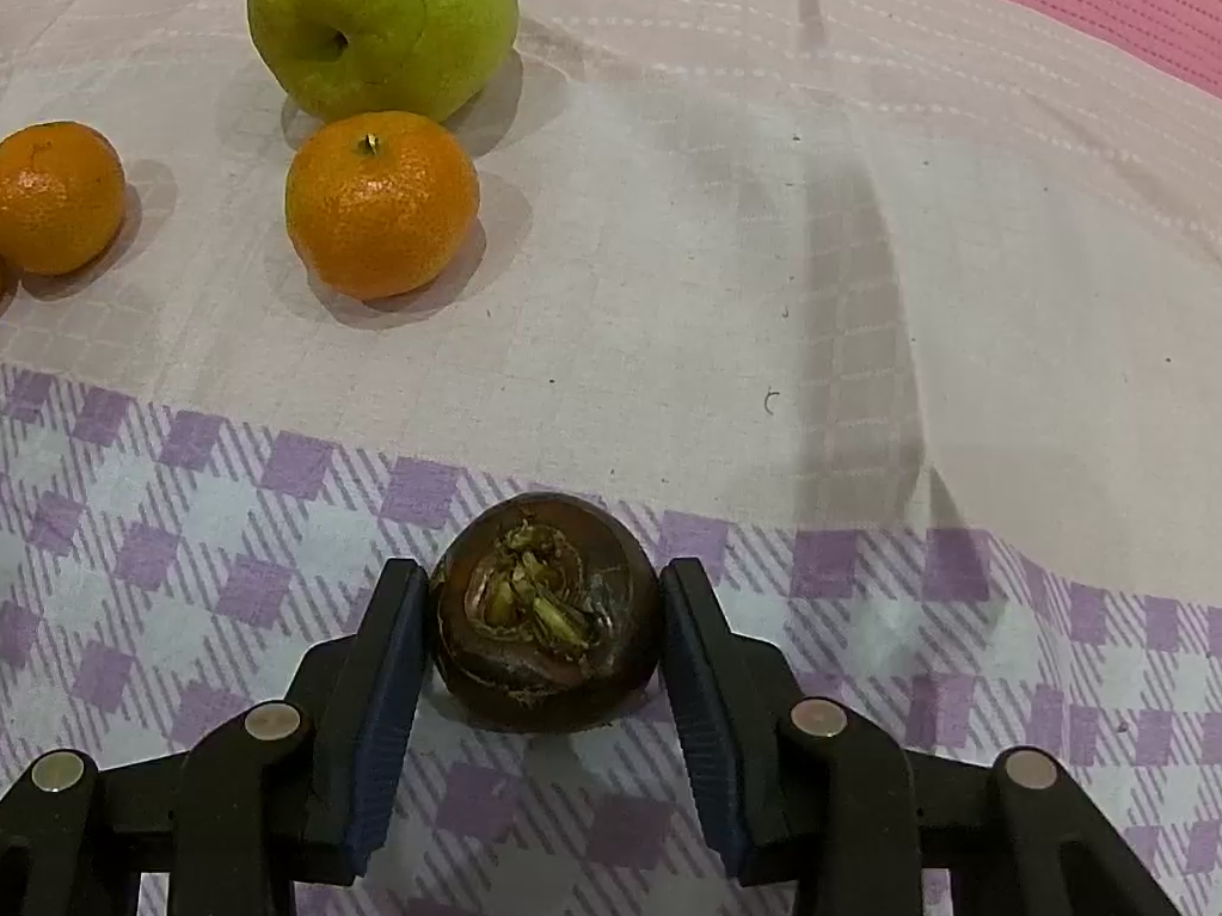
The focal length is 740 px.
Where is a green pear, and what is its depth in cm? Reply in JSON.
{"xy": [380, 0], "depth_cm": 13.1}
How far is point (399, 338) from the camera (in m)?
0.151
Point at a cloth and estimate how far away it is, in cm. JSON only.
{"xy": [958, 276], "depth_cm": 15.8}
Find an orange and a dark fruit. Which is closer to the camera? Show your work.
Orange: at (380, 189), depth ≈ 12.7 cm
Dark fruit: at (546, 598), depth ≈ 10.0 cm
Comparison: 10.0 < 12.7
Answer: dark fruit
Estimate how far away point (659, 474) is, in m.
0.136
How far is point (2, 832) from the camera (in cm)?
5.2
